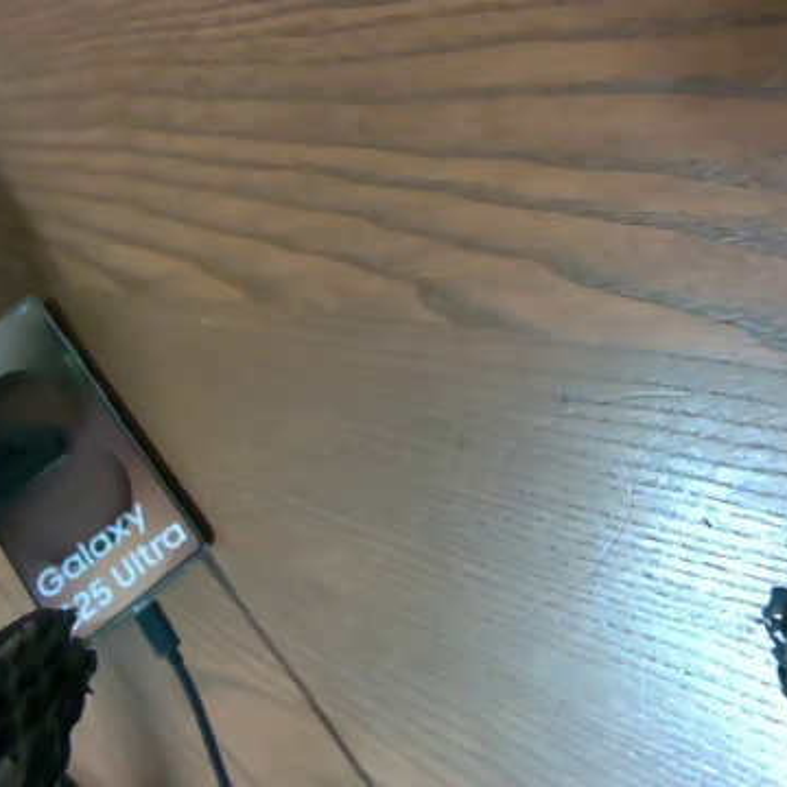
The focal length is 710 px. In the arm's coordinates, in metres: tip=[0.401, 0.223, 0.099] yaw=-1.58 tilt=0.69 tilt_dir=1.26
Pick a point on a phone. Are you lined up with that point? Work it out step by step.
Phone: at (101, 527)
Going straight down, the gripper lands at: (669, 451)
Offset right in the picture ≈ -0.242 m
Offset up in the picture ≈ -0.081 m
Picture right, in the arm's axes = (cos(yaw), sin(yaw)) = (cos(-1.58), sin(-1.58)) = (-0.009, -1.000)
Picture up, in the arm's axes = (-sin(yaw), cos(yaw)) = (1.000, -0.009)
Move = offset right × picture right + offset up × picture up = -0.242 × (-0.009, -1.000) + (-0.081) × (1.000, -0.009) = (-0.079, 0.243) m
Target = tip + move = (0.401, 0.223) + (-0.079, 0.243) = (0.322, 0.466) m
Distance to move = √((-0.079)² + 0.243²) = 0.256 m
Lined up (within 0.02 m)? 0.256 ≥ 0.02, so no
